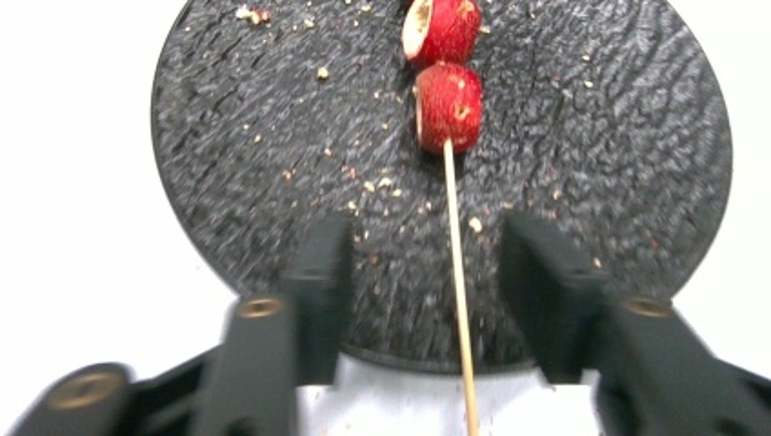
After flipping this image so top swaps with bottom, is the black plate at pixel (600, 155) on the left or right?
right
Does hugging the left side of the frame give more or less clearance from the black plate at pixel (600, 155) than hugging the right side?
more
